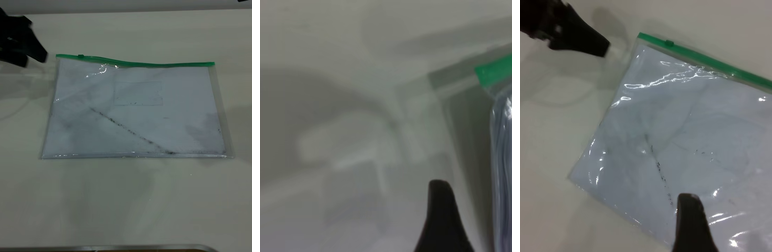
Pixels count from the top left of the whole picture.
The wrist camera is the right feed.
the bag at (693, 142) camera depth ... 41.1 centimeters
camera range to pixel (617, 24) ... 52.5 centimeters
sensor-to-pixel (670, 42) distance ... 47.5 centimeters
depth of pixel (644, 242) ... 39.0 centimeters
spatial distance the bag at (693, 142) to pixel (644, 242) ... 13.9 centimeters
